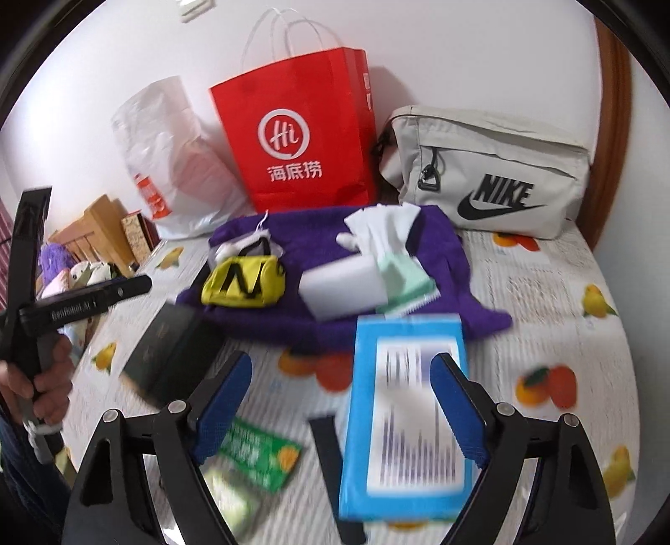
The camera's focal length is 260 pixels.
What's the camera depth reading for pixel <483, 377>? Answer: ~21.2 centimetres.
What's the camera depth reading for pixel <233, 280>? Answer: ~32.3 centimetres.
What's the camera depth reading for pixel <491, 165>? Answer: ~27.9 centimetres.
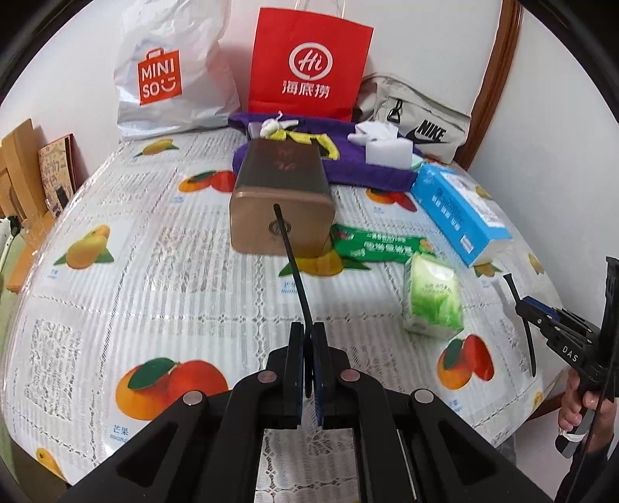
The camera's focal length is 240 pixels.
What's the camera depth reading for pixel <276, 373>? Answer: ~7.4 centimetres.
What's the camera depth reading for pixel <152, 198>? Answer: ~23.1 centimetres.
What's the camera depth reading for pixel <502, 259>? Answer: ~29.2 centimetres.
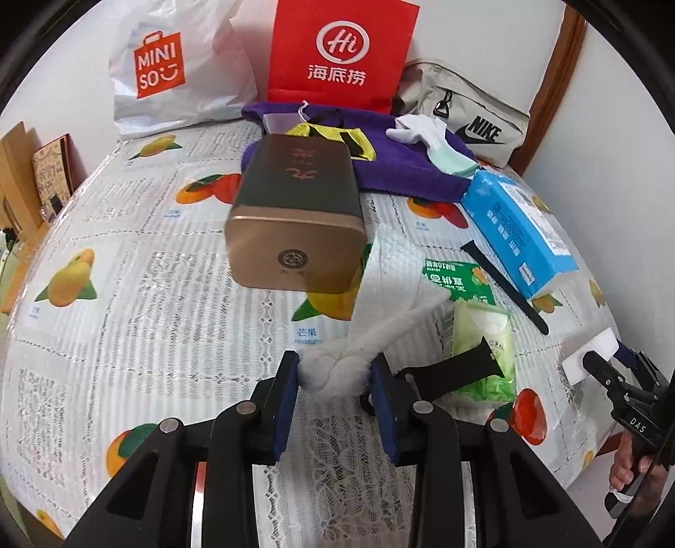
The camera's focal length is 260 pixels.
What's the camera depth reading for pixel <137, 350>? Answer: ~12.9 centimetres.
What's the camera depth reading for pixel <529, 324>? Answer: ~20.5 centimetres.
What's the camera depth reading for pixel <459, 167>? Answer: ~31.8 centimetres.
